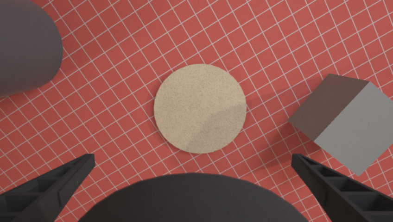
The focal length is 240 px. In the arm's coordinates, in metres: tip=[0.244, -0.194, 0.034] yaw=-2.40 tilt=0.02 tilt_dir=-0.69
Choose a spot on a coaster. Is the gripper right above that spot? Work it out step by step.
Coaster: pixel (200, 108)
Spot straight below the gripper: (194, 106)
Offset right in the image ≈ 0.006 m
Offset up in the image ≈ -0.002 m
Image right, in the arm's axes = (cos(yaw), sin(yaw)) = (cos(-2.40), sin(-2.40)) = (-0.737, -0.675)
Image up, in the arm's axes = (-sin(yaw), cos(yaw)) = (0.675, -0.737)
Move = offset right × image right + offset up × image up = 0.006 × (-0.737, -0.675) + (-0.002) × (0.675, -0.737) = (-0.006, -0.003) m
New position = tip + move = (0.244, -0.194) + (-0.006, -0.003) = (0.238, -0.197) m
Length of the move = √((-0.006)² + (-0.003)²) = 0.007 m
Lined up (within 0.02 m)? 0.007 < 0.02, so yes
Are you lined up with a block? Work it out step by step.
Block: pixel (347, 120)
Spot straight below the gripper: (194, 106)
Offset right in the image ≈ 0.114 m
Offset up in the image ≈ 0.001 m
Image right, in the arm's axes = (cos(yaw), sin(yaw)) = (cos(-2.40), sin(-2.40)) = (-0.737, -0.675)
Image up, in the arm's axes = (-sin(yaw), cos(yaw)) = (0.675, -0.737)
Move = offset right × image right + offset up × image up = 0.114 × (-0.737, -0.675) + 0.001 × (0.675, -0.737) = (-0.083, -0.078) m
New position = tip + move = (0.244, -0.194) + (-0.083, -0.078) = (0.161, -0.272) m
Length of the move = √((-0.083)² + (-0.078)²) = 0.114 m
Lined up (within 0.02 m)? 0.114 ≥ 0.02, so no
